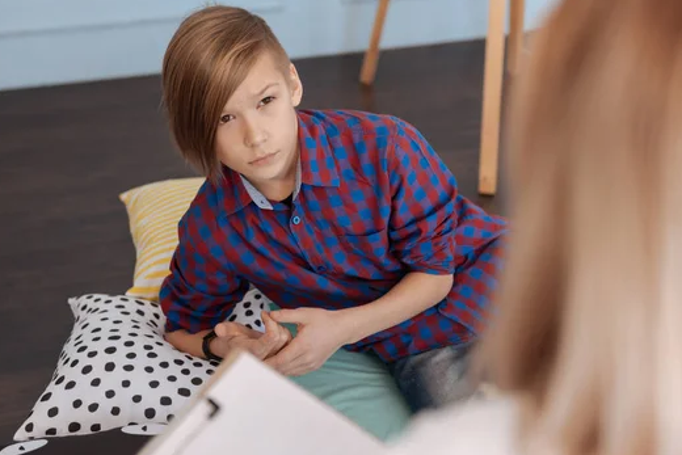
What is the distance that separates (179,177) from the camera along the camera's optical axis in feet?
8.38

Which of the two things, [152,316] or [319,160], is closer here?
[319,160]

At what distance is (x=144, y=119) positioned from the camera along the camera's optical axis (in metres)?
2.90

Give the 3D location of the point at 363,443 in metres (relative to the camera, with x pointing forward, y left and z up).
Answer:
(0.91, -0.02, -0.19)

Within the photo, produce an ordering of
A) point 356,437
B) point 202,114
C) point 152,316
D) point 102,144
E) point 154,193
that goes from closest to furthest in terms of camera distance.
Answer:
point 356,437
point 202,114
point 152,316
point 154,193
point 102,144

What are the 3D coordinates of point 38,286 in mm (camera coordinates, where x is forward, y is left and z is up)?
(2145, 641, -125)

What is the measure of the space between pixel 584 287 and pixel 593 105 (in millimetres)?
97

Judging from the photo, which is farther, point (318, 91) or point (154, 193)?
point (318, 91)

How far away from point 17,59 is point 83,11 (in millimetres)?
246

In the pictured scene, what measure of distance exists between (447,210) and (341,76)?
1784mm

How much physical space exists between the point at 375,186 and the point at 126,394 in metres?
0.46

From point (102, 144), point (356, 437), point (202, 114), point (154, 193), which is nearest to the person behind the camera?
point (356, 437)

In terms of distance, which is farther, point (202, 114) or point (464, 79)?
point (464, 79)

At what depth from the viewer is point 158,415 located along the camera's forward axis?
1.42m

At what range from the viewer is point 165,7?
10.3 ft

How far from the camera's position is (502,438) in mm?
616

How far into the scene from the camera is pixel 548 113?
0.54m

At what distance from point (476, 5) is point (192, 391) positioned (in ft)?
7.73

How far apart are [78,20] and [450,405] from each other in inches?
83.2

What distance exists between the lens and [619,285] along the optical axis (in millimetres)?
522

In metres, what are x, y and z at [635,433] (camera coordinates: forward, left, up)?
(0.55, -0.16, -0.11)

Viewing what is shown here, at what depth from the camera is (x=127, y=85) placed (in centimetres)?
312

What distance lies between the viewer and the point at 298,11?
327 centimetres
